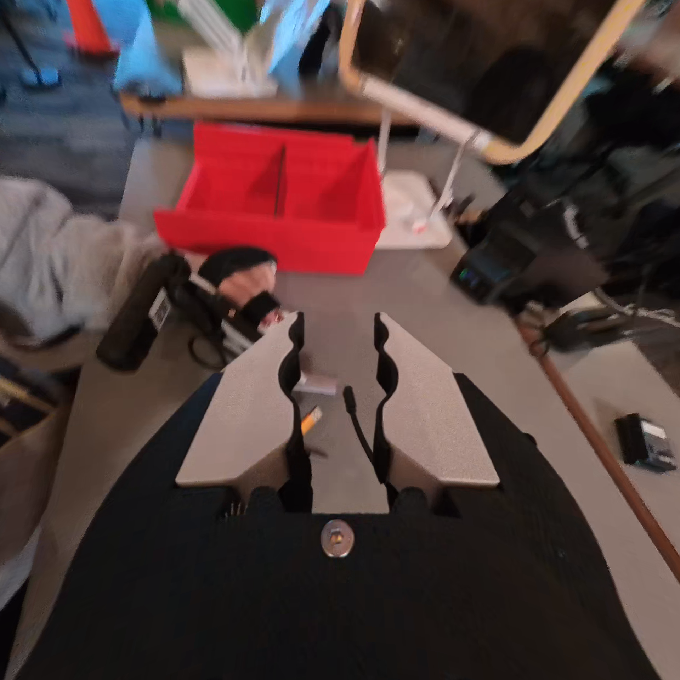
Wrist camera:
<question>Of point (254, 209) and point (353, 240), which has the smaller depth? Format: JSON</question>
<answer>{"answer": "point (353, 240)"}</answer>
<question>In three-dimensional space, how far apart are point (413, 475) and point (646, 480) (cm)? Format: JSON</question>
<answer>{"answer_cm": 45.4}</answer>
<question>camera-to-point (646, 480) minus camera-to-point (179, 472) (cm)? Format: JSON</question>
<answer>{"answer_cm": 26.9}</answer>
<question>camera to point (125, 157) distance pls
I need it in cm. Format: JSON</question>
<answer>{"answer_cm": 166.9}</answer>
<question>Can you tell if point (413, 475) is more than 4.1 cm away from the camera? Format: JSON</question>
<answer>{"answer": true}</answer>
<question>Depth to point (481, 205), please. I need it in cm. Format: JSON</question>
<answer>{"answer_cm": 59.5}</answer>
